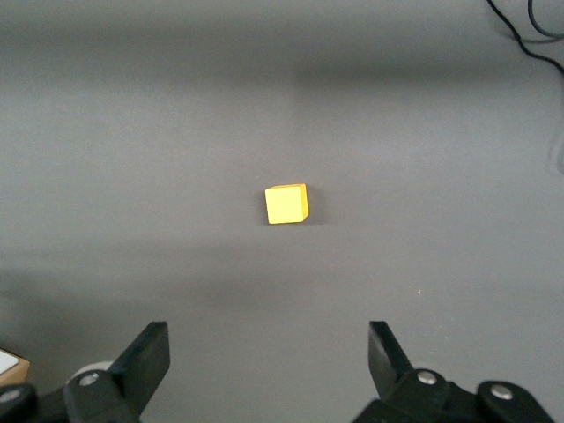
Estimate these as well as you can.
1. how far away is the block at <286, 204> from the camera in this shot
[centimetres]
47.5 centimetres
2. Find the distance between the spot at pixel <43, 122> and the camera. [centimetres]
54.6 centimetres
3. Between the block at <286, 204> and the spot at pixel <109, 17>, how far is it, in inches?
15.4 inches
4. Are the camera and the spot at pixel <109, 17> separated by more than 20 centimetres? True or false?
True
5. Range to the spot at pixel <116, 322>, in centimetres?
58.8 centimetres
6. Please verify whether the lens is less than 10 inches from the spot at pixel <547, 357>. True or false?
False
